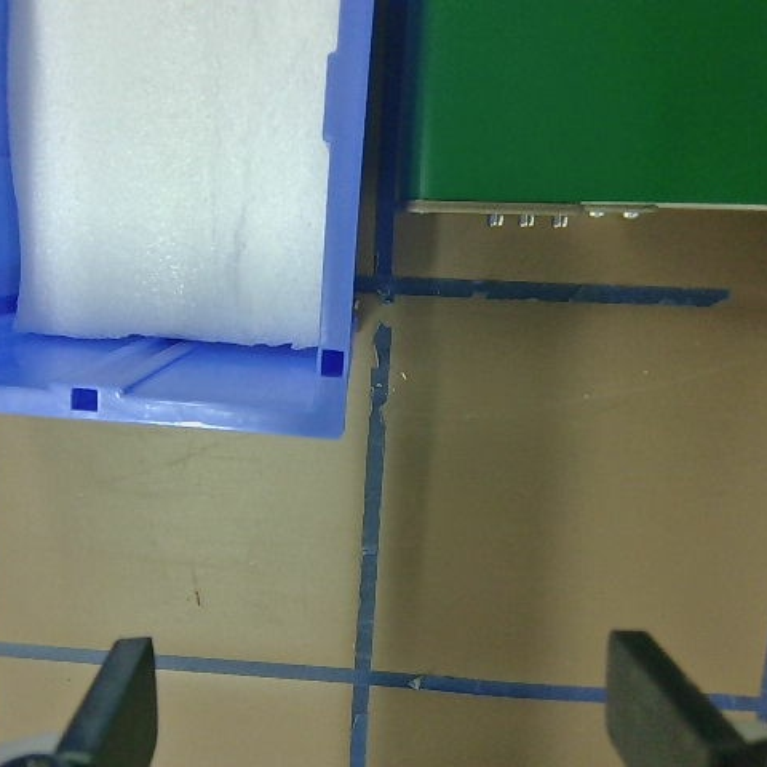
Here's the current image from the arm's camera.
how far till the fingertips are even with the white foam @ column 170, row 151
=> 23.8 cm
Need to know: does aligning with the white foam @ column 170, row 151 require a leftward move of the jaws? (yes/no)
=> yes
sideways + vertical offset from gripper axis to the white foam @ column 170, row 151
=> left 8.9 cm, up 15.5 cm
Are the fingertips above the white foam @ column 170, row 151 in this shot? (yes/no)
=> no
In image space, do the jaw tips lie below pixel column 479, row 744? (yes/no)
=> no
